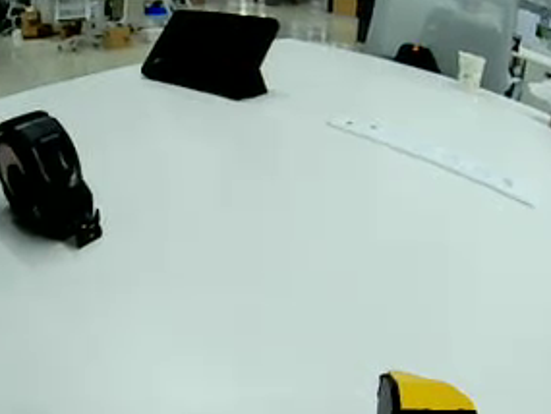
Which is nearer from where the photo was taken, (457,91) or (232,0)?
(457,91)

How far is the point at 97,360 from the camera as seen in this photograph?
19.6 centimetres

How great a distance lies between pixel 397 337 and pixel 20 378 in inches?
8.66

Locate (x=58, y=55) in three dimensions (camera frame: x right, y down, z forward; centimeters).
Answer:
(-209.7, -153.6, 346.9)

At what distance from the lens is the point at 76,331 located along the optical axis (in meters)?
0.208

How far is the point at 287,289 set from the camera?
0.884 feet

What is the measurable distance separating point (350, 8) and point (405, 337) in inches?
222.03

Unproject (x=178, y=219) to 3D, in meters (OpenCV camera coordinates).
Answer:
(-0.076, 0.010, 0.318)

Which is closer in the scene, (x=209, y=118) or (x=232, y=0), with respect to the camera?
(x=209, y=118)

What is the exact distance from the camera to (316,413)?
193 millimetres

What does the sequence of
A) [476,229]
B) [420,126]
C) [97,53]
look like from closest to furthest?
1. [476,229]
2. [420,126]
3. [97,53]

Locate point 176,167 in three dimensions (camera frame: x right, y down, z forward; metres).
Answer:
(-0.096, -0.039, 0.391)

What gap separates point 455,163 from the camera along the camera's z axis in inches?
19.05

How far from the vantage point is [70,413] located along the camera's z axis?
0.541 feet

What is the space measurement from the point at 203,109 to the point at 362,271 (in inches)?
13.54

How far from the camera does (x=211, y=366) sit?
0.684ft

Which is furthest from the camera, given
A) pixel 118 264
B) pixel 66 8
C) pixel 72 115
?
pixel 66 8

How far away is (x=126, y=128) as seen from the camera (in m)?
0.464

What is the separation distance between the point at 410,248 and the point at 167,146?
27.1 centimetres

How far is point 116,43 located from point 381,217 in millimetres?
4235

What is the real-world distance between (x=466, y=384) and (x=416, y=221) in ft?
0.560

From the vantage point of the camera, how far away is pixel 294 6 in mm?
5051

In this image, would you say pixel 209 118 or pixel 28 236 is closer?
pixel 28 236
